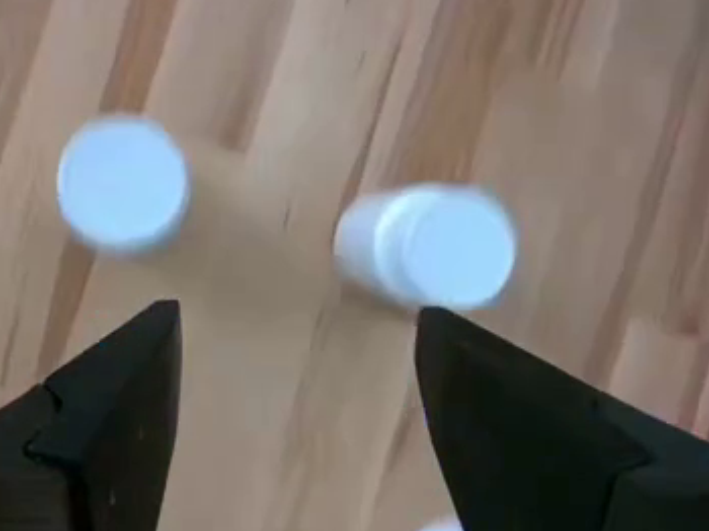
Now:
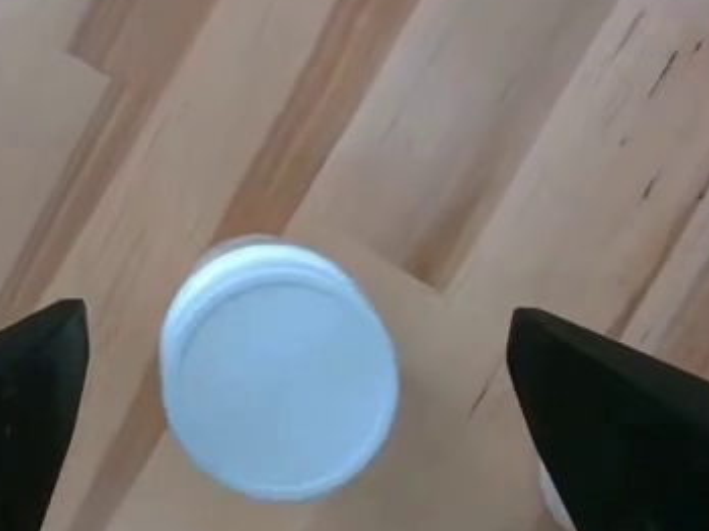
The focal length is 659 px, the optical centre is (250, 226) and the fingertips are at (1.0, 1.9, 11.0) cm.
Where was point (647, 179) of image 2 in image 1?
[358, 56]
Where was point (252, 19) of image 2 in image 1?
[79, 8]
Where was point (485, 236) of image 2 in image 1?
[262, 114]
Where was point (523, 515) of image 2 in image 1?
[332, 288]
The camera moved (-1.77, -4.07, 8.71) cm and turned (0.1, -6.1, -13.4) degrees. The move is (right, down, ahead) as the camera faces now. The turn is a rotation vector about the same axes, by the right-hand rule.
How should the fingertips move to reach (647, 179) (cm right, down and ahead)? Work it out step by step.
Match in image 1: (358, 56)
Lens distortion: small
Corrected for the turn = (358, 56) rotated by (-0.1, 6.1, 13.4) degrees = (469, 91)
Parallax in x = 469 - 647 = -178 px
Pixels from centre = 469 - 250 = 219 px
Depth = (focal length * move right - pixels from centre * move ahead) / parallax = (659 * (-1.77) - 219 * 8.71) / (-178) = (-1166.43 - 1907.49) / (-178) = -3073.92 / (-178) = 17.3 cm
Right of the camera = (x - centre x) * depth / focal length = (647 - 250) * 17.3 / 659 = 10.4 cm
Down from the camera = (y - centre y) * depth / focal length = (179 - 226) * 17.3 / 659 = -1.2 cm
Offset = (right, down, depth) - fingertips = (10.4, -1.2, 17.3) - (1.0, 1.9, 11.0) = (9.4, -3.1, 6.3) cm
Is that point where the fingertips would close? no
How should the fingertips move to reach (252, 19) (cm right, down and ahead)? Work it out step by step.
Match in image 1: (79, 8)
Lens distortion: small
Corrected for the turn = (79, 8) rotated by (-0.1, 6.1, 13.4) degrees = (205, -12)
Parallax in x = 205 - 252 = -47 px
Pixels from centre = 205 - 250 = -45 px
Depth = (focal length * move right - pixels from centre * move ahead) / parallax = (659 * (-1.77) - (-45) * 8.71) / (-47) = (-1166.43 - (-391.95)) / (-47) = -774.48 / (-47) = 16.5 cm
Right of the camera = (x - centre x) * depth / focal length = (252 - 250) * 16.5 / 659 = 0.1 cm
Down from the camera = (y - centre y) * depth / focal length = (19 - 226) * 16.5 / 659 = -5.2 cm
Offset = (right, down, depth) - fingertips = (0.1, -5.2, 16.5) - (1.0, 1.9, 11.0) = (-0.9, -7.1, 5.5) cm
Is that point where the fingertips would close? no
